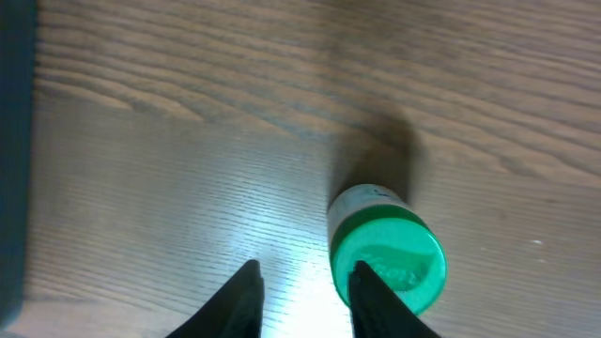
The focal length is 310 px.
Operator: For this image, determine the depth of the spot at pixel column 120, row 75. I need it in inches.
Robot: 9.7 in or so.
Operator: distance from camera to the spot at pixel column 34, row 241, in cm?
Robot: 27.5 cm.
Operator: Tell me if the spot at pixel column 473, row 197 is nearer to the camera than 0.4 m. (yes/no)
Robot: yes
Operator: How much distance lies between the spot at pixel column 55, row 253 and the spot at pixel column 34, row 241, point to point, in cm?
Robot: Close to 2.2 cm.
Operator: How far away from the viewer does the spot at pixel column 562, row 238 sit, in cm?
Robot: 25.2 cm.
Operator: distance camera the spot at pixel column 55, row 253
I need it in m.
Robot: 0.276 m.
